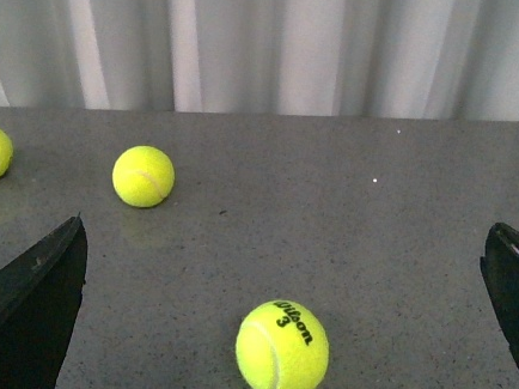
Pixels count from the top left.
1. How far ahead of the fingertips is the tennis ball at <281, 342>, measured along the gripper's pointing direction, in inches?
5.0
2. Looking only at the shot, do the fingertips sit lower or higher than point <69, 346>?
higher
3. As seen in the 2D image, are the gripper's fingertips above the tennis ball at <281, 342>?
yes
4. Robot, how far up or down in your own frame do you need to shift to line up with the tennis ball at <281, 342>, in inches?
down by 8.5
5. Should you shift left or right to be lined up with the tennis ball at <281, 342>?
right
